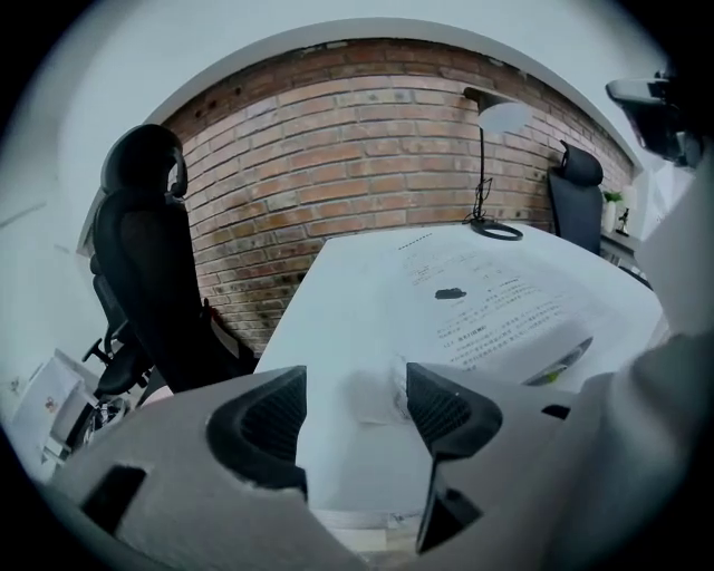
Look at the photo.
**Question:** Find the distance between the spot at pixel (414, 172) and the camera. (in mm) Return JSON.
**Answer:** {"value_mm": 483}

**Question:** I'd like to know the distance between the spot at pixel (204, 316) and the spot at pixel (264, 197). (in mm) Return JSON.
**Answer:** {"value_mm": 433}

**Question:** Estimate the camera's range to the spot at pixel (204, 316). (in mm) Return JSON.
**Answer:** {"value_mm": 376}

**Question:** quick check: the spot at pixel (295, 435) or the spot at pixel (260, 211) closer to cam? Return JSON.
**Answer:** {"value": "spot at pixel (295, 435)"}

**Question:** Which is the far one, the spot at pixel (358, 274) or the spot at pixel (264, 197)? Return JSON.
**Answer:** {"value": "spot at pixel (264, 197)"}

